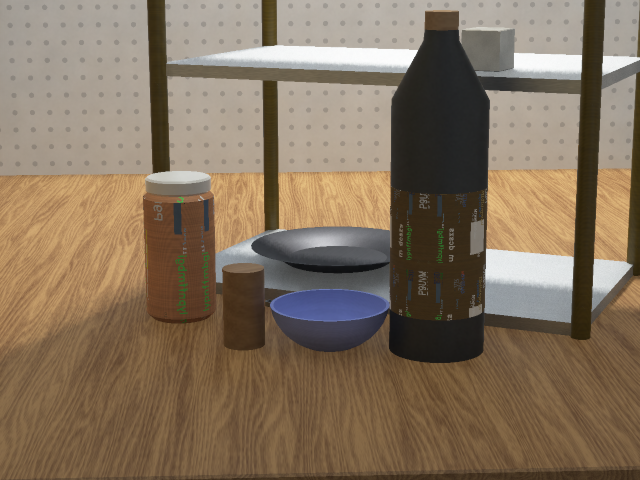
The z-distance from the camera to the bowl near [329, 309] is 1.27m.
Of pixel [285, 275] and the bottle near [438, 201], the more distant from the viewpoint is pixel [285, 275].
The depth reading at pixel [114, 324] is 1.30m.
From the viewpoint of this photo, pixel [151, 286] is 1.30m away.
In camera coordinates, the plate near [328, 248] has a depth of 1.54m.
